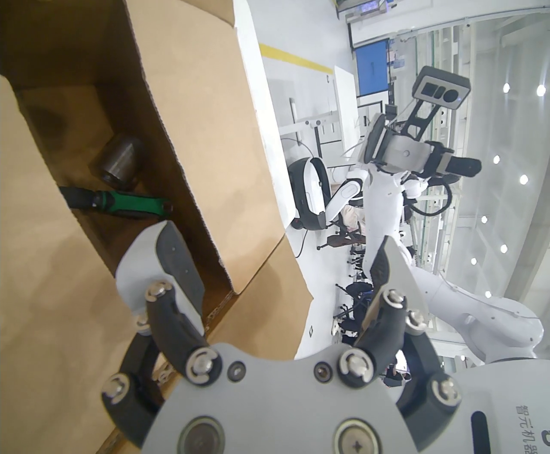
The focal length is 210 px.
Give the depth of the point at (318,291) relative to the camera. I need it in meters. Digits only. 2.96
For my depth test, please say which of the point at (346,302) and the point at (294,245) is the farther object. point at (346,302)
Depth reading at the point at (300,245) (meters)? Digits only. 2.42
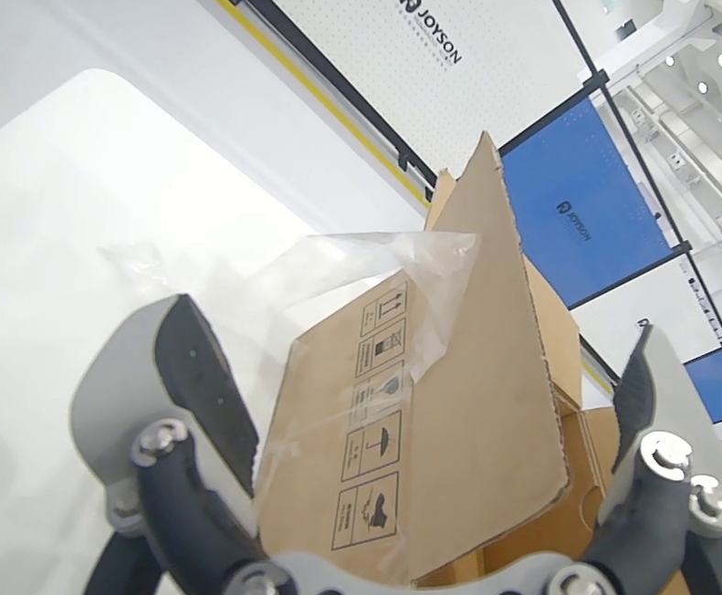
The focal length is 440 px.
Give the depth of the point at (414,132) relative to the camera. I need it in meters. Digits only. 2.41
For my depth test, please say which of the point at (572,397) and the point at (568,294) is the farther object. point at (568,294)
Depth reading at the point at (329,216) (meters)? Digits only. 1.80
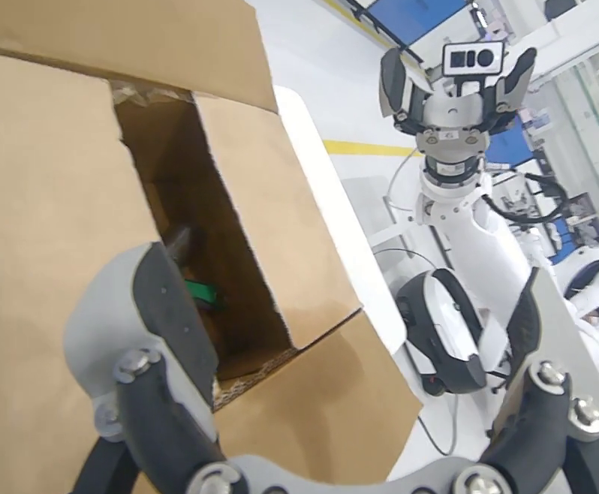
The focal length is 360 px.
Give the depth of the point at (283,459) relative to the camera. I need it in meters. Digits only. 0.23
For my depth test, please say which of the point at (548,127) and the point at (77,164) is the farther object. point at (548,127)
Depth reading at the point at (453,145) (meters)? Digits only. 0.34
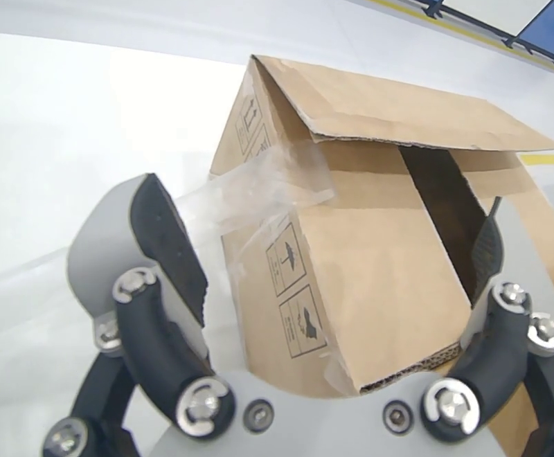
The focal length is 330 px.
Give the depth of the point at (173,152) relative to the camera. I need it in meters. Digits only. 0.37
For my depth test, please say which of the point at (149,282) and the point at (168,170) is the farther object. point at (168,170)
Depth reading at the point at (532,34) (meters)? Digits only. 2.96
